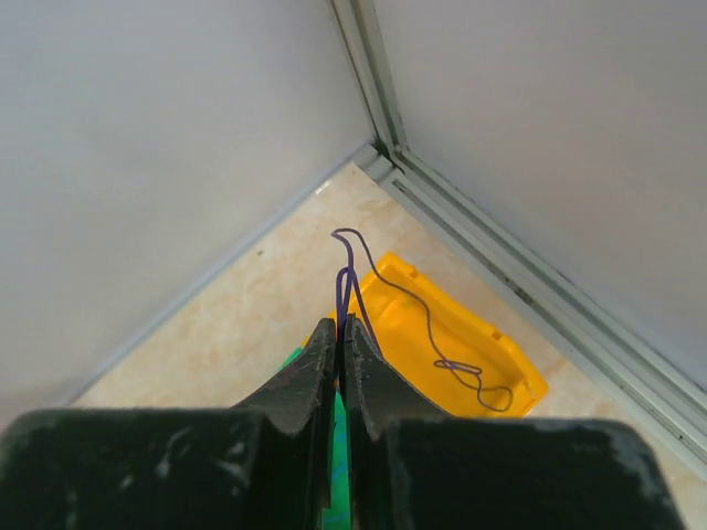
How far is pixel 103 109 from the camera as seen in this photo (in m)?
0.34

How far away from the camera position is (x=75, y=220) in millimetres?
393

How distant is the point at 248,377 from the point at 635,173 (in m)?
0.41

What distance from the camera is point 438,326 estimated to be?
0.44 metres

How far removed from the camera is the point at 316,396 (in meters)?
0.08

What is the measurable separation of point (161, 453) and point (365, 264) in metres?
0.46

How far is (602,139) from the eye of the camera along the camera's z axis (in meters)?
0.27

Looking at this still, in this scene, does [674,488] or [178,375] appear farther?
[178,375]

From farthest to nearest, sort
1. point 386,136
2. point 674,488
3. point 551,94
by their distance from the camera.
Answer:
point 386,136, point 674,488, point 551,94

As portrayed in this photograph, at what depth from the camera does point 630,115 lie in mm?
242

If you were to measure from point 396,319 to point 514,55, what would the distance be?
26.8 cm

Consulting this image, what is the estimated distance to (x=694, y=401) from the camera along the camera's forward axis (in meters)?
0.37

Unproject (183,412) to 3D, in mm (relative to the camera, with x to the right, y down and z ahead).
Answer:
(-13, 11, 34)

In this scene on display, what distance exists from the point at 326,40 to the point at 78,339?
16.83 inches

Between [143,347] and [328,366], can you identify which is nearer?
[328,366]

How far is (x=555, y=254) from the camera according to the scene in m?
0.43

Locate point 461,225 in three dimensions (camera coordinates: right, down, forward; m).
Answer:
(0.125, -0.050, 0.502)
